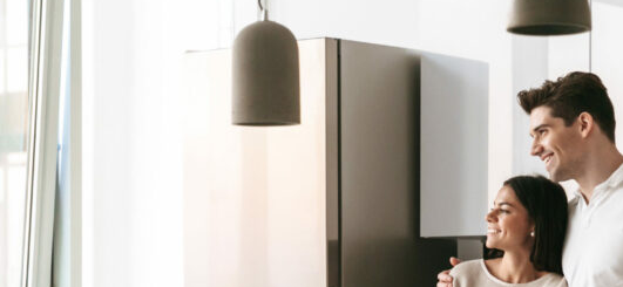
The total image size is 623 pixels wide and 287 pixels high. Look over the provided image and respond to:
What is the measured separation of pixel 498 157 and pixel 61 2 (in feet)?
5.10

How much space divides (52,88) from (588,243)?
1.98 meters

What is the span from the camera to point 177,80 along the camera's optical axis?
444cm

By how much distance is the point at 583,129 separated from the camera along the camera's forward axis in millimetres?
2972

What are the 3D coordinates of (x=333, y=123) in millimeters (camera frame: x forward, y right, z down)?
(3592, 63, -56)

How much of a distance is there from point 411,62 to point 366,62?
21 centimetres

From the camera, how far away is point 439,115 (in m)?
3.73

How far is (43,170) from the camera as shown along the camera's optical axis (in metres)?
4.13

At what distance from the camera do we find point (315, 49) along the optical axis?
360 cm

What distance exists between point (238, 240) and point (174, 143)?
84 cm

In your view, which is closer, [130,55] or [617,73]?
[617,73]

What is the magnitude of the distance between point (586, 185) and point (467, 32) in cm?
83

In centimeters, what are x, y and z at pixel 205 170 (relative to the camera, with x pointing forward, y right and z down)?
(383, -32, 8)

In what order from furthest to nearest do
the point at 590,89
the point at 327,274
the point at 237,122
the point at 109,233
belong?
the point at 109,233 → the point at 327,274 → the point at 590,89 → the point at 237,122

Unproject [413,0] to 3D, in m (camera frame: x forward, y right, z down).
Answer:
(4.23, 0.34, -0.48)

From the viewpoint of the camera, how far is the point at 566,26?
230 cm

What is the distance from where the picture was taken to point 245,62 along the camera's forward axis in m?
2.41

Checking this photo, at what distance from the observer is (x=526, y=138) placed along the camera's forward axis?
137 inches

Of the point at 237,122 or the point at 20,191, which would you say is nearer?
the point at 237,122

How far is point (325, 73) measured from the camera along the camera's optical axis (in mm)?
3581

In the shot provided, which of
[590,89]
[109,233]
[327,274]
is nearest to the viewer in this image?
[590,89]

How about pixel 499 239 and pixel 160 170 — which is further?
pixel 160 170

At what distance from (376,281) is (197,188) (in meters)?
0.63
